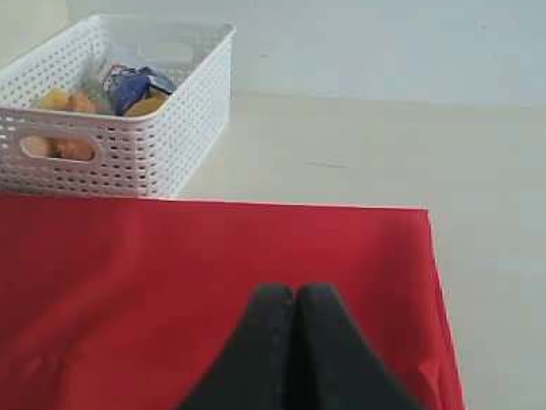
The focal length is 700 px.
- Looking at this photo, what's the depth of the spot at 511,291?
- Approximately 443mm
- Camera-wise, the spot at 107,164 or the spot at 130,322, which is closer?
- The spot at 130,322
- is the spot at 320,124 closer than 1200mm to the camera
- Yes
- What's the distance from my viewpoint to the spot at 489,245?
- Approximately 483mm
- What's the camera depth reading for the spot at 332,362?
- Approximately 91mm
